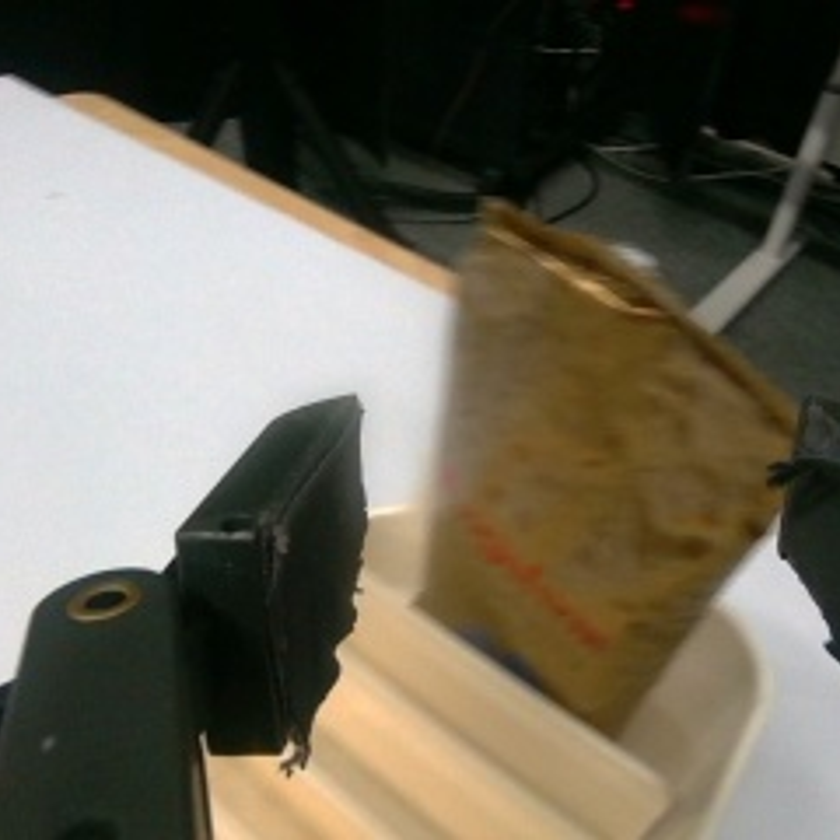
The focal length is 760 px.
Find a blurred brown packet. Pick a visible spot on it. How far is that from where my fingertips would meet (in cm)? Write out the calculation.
Where the fingertips would meet: at (558, 477), depth ≈ 11.2 cm
Blurred brown packet: at (596, 509), depth ≈ 17.0 cm
Ahead = object depth - fingertip depth = 17.0 - 11.2 = 5.8 cm
Right of the fingertips ≈ 1.3 cm
Down from the fingertips ≈ 1.1 cm
Total distance = √(ahead² + right² + down²) = √(5.8² + 1.3² + 1.1²) = 6.0 cm
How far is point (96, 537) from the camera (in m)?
0.31
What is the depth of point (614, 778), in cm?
20.1
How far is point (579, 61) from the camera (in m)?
1.77
